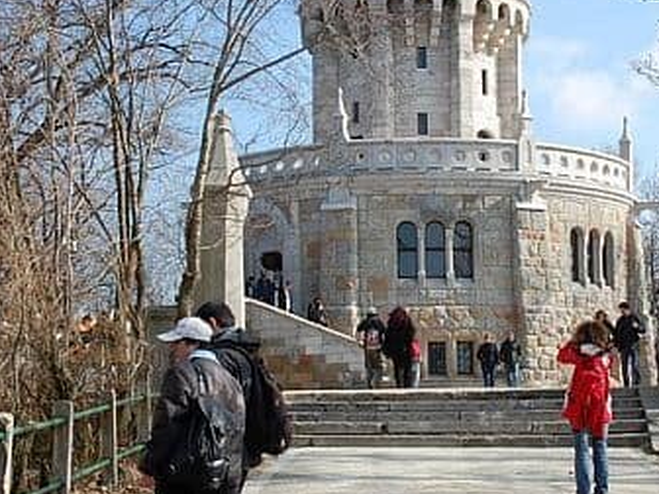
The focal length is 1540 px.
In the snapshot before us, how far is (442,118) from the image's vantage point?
54.3 m

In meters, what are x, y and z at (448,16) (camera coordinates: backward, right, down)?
(-53.89, 4.18, -8.13)

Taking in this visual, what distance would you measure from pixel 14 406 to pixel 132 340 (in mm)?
4830

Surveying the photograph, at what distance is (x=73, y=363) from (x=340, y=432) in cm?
778

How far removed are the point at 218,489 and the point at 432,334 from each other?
37.7 m

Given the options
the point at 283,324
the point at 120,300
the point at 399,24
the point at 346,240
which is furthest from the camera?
the point at 399,24

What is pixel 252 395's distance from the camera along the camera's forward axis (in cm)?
859

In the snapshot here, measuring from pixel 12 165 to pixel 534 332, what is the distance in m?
33.0

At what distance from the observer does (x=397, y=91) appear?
173 feet

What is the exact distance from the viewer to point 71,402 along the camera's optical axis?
12.9 metres

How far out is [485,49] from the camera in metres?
55.2

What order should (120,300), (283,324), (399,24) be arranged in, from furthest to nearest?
(399,24), (283,324), (120,300)

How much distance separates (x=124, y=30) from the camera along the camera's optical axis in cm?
2067

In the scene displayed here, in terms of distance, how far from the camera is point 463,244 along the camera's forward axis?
150ft

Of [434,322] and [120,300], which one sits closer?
[120,300]

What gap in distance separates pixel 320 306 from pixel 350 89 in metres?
14.0

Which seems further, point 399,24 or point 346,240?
point 399,24

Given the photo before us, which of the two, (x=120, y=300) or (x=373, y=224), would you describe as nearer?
(x=120, y=300)

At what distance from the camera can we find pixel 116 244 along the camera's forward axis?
17329mm

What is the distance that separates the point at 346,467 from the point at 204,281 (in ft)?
20.9

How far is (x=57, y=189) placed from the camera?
50.5ft

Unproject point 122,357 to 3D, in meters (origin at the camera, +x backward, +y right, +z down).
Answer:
(-16.85, -2.23, 1.20)

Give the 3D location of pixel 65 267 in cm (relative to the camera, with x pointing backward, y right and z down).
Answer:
(-1473, -249, 19)
